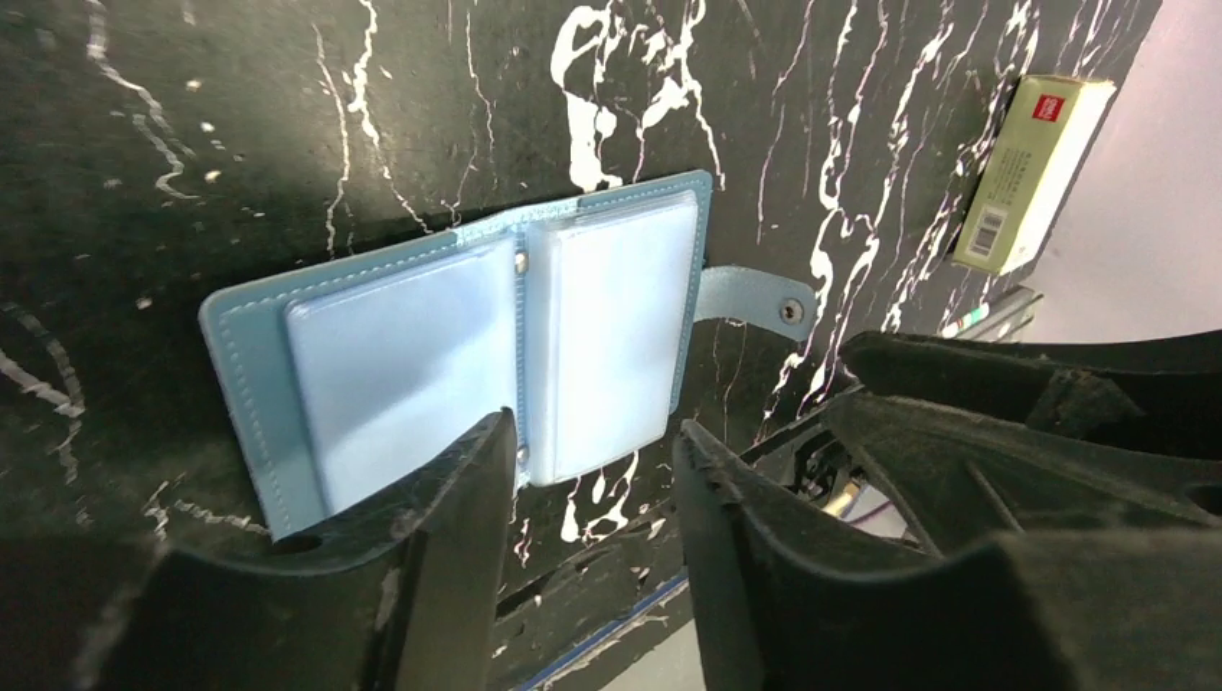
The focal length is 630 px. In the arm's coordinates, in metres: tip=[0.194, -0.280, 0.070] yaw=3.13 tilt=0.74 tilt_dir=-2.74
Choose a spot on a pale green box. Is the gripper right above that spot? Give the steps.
Pale green box: at (1031, 173)
Spot straight below the gripper: (495, 350)
Gap right in the picture ≈ 0.345 m
Gap up in the picture ≈ -0.016 m (as if seen from straight overhead; perspective puts the point's pixel above the landing spot)
Picture right, in the arm's axes = (cos(yaw), sin(yaw)) = (cos(3.13), sin(3.13)) = (-1.000, 0.012)
Picture up, in the arm's axes = (-sin(yaw), cos(yaw)) = (-0.012, -1.000)
Move = gap right × picture right + gap up × picture up = 0.345 × (-1.000, 0.012) + (-0.016) × (-0.012, -1.000) = (-0.345, 0.020) m
New position = tip + move = (0.194, -0.280) + (-0.345, 0.020) = (-0.151, -0.260) m
Distance to move = √((-0.345)² + 0.020²) = 0.346 m
Lined up (within 0.02 m)? 0.346 ≥ 0.02, so no
